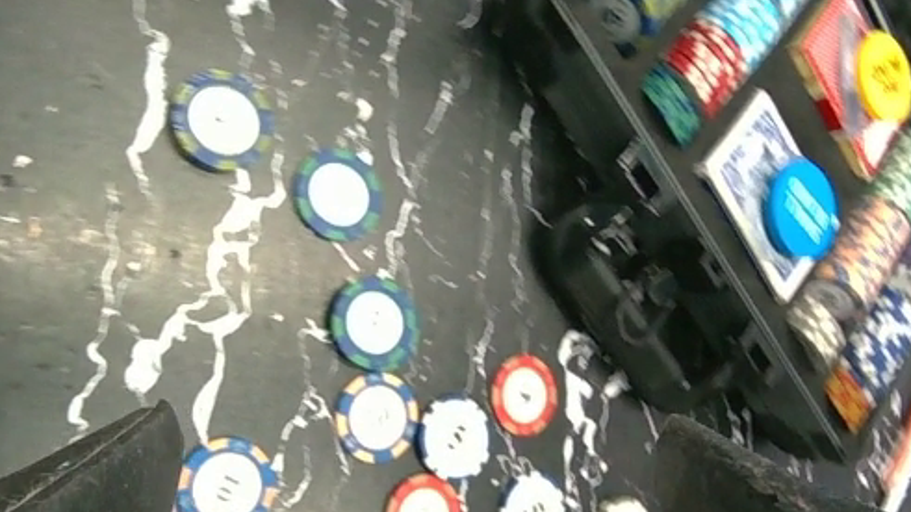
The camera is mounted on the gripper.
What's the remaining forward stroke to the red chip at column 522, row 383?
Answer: Looks like 15.3 cm.
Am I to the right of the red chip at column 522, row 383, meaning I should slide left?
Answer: No
